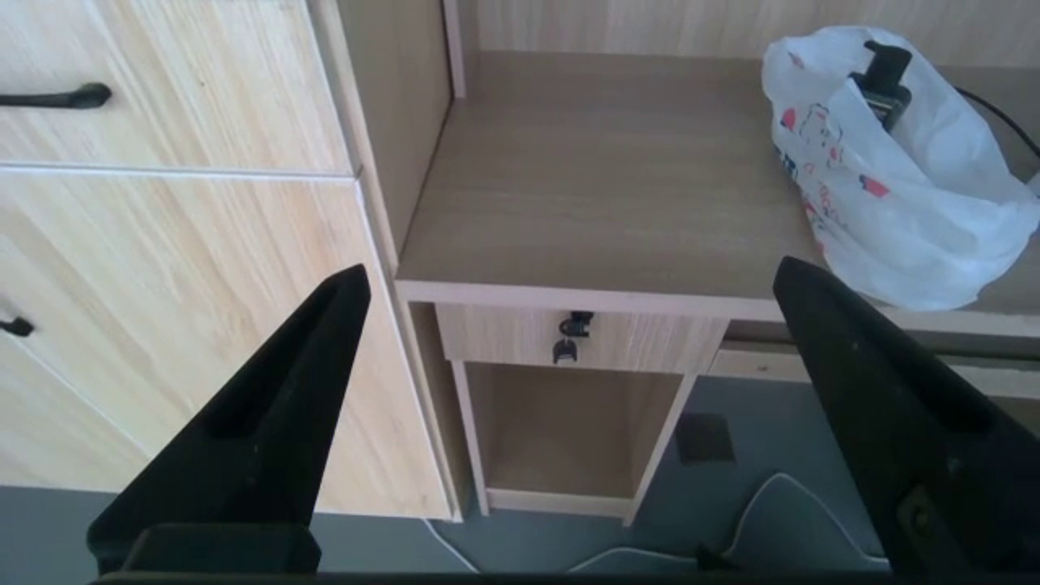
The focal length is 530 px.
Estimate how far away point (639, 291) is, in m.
0.47
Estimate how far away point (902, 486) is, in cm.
8.5
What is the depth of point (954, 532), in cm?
7.5
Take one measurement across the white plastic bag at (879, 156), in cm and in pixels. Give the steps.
Real span ≈ 31.0 cm
Edge pixels: (780, 39), (987, 284)
Span in pixels = sqrt((987 - 780)^2 + (284 - 39)^2) = 321 px
